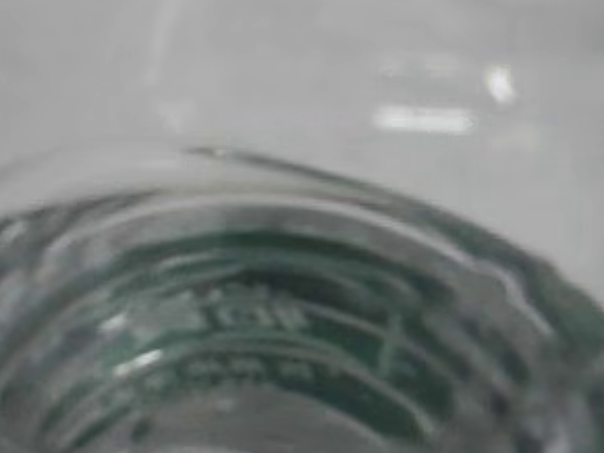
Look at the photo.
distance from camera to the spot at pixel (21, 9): 13.9 inches
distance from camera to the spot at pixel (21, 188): 10.4 inches
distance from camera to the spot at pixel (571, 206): 11.0 inches
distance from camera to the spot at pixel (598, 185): 11.3 inches
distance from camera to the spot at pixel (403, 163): 11.6 inches
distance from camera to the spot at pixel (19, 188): 10.4 inches
